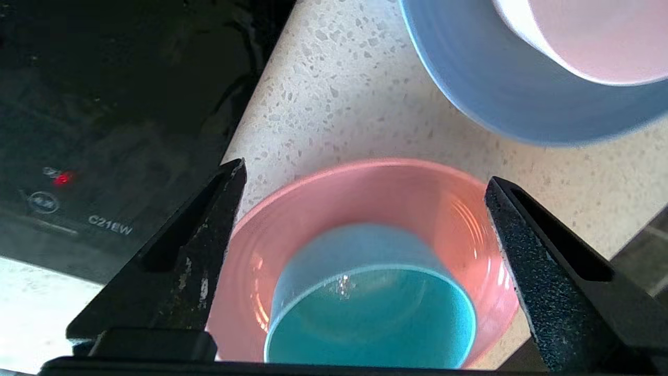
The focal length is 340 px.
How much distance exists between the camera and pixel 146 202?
0.562 feet

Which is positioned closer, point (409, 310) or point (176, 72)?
point (176, 72)

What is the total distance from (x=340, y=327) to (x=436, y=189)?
0.107m

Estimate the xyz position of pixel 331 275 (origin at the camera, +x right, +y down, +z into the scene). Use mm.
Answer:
(-1, 36, 148)

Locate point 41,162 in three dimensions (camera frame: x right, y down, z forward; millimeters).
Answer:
(-134, -14, 155)

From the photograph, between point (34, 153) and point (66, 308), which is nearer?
point (34, 153)

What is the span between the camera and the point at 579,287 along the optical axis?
0.069m

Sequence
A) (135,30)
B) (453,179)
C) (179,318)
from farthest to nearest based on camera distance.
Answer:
1. (453,179)
2. (135,30)
3. (179,318)

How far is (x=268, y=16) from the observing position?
0.145 metres

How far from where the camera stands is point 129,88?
0.484 ft

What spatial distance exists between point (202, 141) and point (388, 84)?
0.307 feet

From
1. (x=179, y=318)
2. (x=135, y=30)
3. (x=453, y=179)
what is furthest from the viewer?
(x=453, y=179)

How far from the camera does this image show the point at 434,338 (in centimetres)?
20.8

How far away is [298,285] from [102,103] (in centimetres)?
11.9

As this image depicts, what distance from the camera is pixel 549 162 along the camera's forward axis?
20.4 centimetres

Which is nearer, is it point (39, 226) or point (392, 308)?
point (39, 226)

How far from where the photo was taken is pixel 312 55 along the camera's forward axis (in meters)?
0.154

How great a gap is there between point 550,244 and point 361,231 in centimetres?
10.7

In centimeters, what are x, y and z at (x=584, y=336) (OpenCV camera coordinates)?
(5.0, 2.9, 6.8)

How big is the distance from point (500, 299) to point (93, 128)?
256 millimetres

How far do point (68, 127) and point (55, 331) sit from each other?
13.2 centimetres

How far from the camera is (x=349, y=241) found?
0.564 ft

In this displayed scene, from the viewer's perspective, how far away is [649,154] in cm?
21.5
